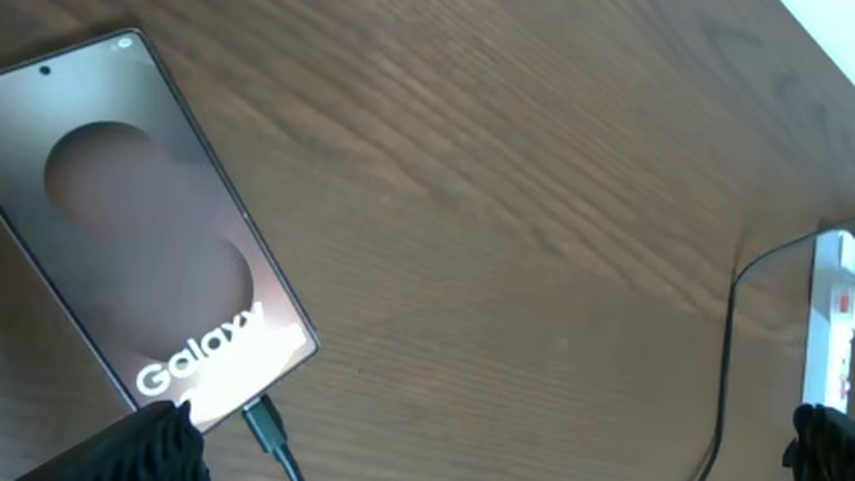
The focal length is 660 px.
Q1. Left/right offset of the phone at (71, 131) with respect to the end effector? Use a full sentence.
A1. Measured left/right from the fingertips, the phone sits 0.167 m left.

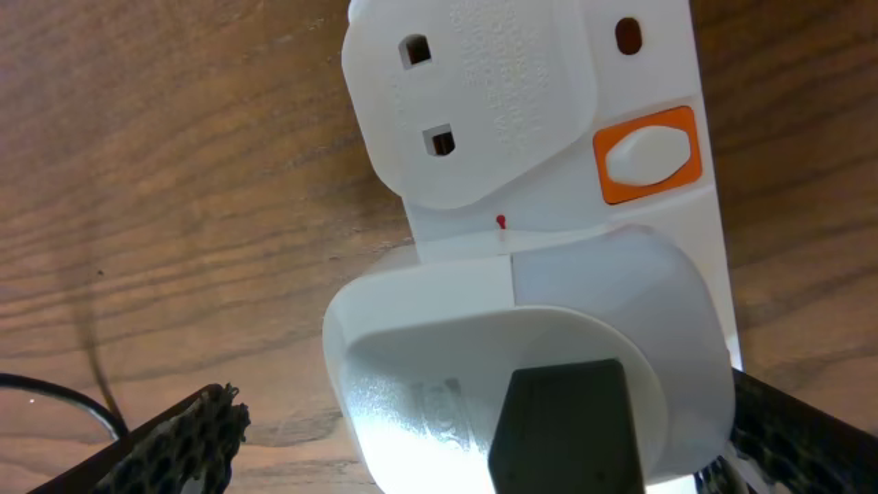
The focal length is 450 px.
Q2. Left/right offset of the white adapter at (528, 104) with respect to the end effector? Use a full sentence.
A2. Measured left/right from the fingertips, the white adapter at (528, 104) sits 0.018 m right.

